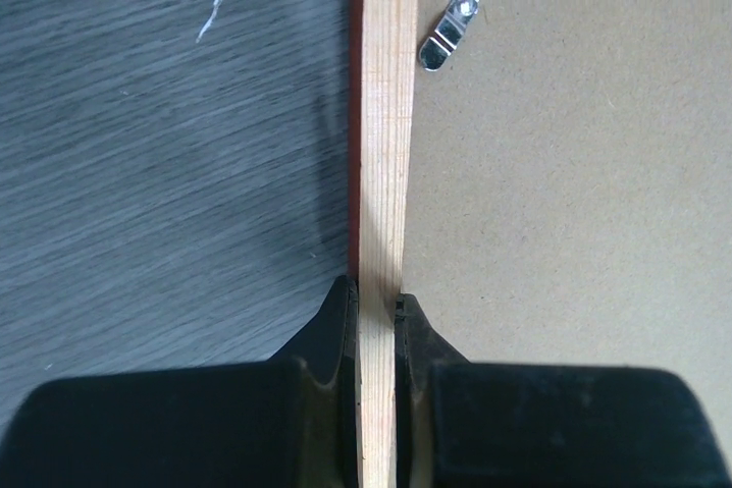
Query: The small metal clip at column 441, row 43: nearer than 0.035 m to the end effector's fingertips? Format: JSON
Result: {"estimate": false}
